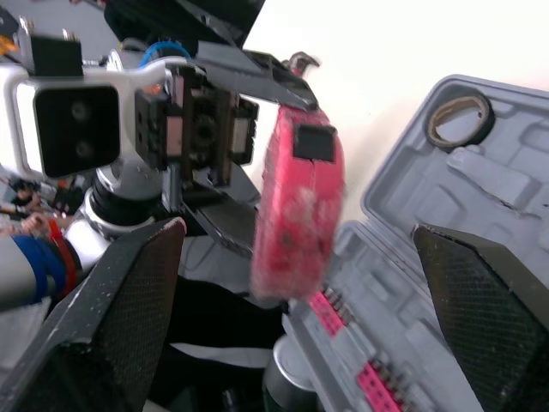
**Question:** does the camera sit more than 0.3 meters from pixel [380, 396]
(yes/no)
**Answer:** no

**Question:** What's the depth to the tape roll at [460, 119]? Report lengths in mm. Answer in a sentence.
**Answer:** The distance between the lens and the tape roll at [460, 119] is 232 millimeters.

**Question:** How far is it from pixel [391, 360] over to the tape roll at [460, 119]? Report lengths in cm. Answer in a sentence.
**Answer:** The direct distance between pixel [391, 360] and the tape roll at [460, 119] works out to 17.3 centimeters.

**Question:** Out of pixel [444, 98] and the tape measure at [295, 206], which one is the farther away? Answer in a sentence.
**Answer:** Between pixel [444, 98] and the tape measure at [295, 206], the object deeper in the scene is pixel [444, 98].

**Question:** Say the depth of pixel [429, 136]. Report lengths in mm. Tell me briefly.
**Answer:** Pixel [429, 136] is at a depth of 244 millimeters.

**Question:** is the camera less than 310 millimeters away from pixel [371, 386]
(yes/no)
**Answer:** yes

